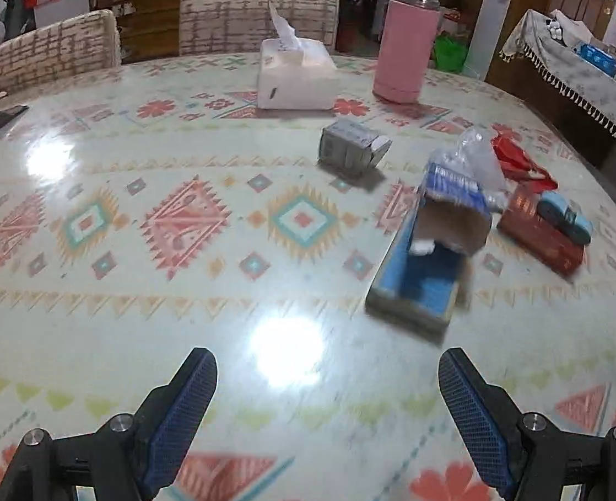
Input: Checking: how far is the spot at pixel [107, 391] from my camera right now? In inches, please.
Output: 6.3 in
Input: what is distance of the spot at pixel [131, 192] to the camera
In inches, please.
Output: 10.6 in
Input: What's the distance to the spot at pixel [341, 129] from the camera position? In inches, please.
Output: 11.4 in
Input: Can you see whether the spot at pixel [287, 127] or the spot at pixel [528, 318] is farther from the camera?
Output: the spot at pixel [287, 127]
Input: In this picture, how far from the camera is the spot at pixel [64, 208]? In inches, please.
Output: 10.0 in
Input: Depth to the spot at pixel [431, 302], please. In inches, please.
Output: 7.7 in
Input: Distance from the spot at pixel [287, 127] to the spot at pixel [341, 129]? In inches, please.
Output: 3.5 in
